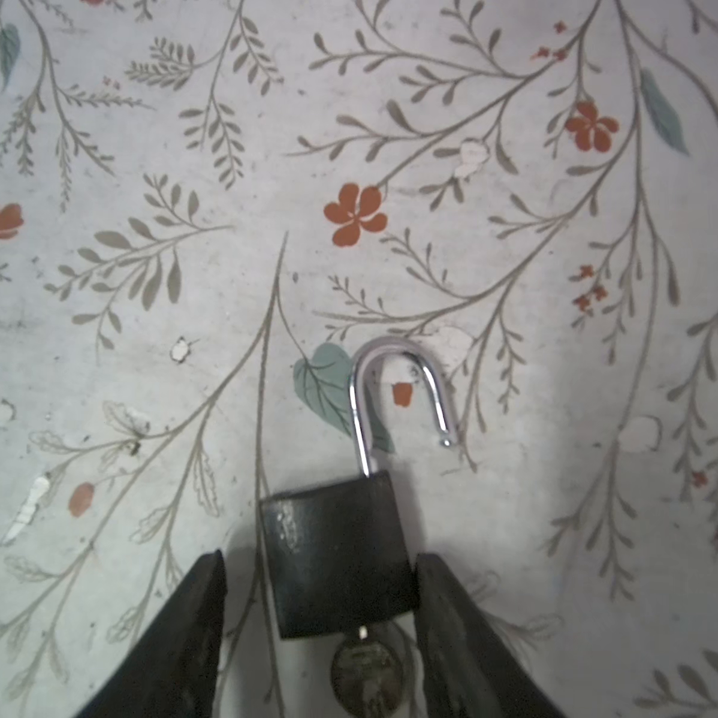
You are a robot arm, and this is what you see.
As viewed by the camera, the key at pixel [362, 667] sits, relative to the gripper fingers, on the right.
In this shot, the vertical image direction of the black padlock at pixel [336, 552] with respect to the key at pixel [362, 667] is up.
